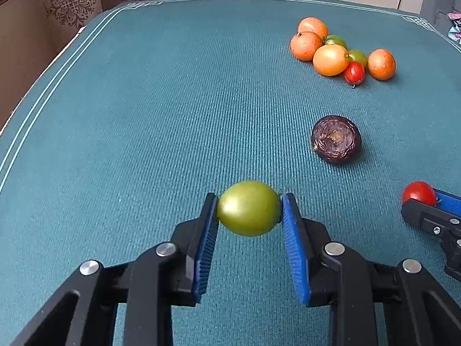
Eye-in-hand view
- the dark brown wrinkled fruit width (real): 4.0 cm
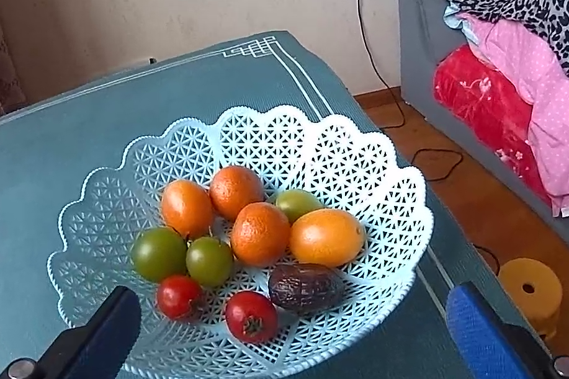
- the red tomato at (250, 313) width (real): 2.6 cm
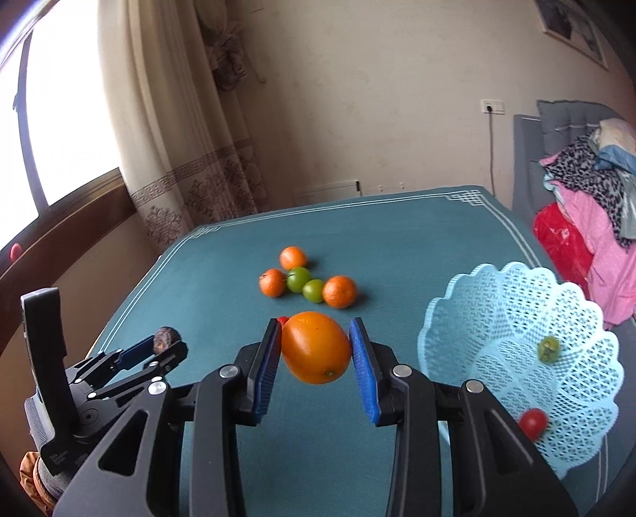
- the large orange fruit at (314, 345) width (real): 3.3 cm
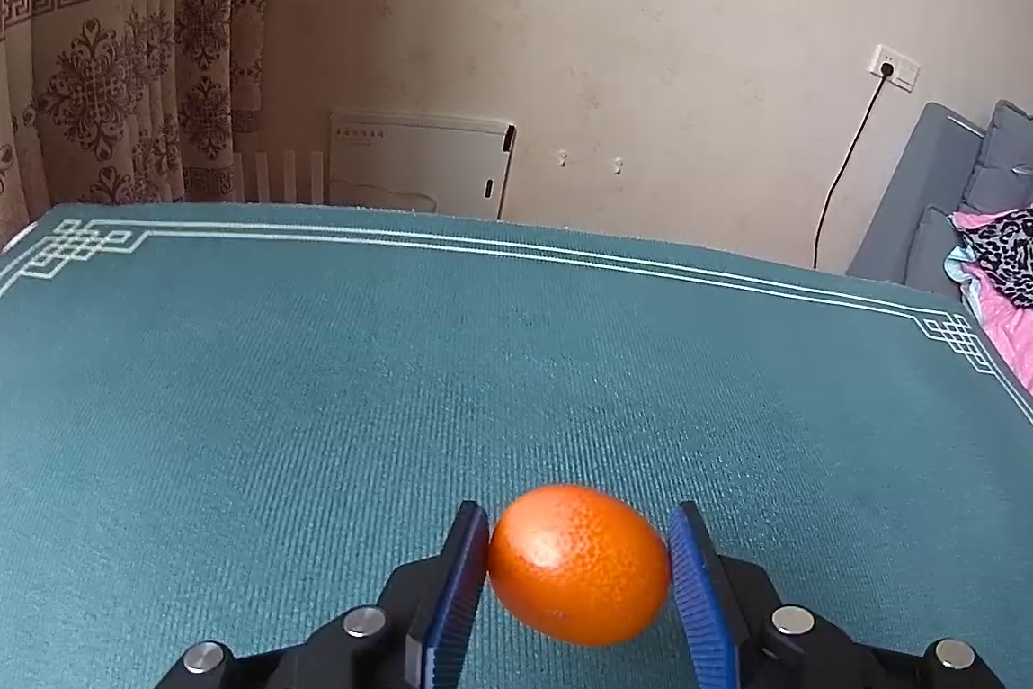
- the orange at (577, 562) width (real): 4.1 cm
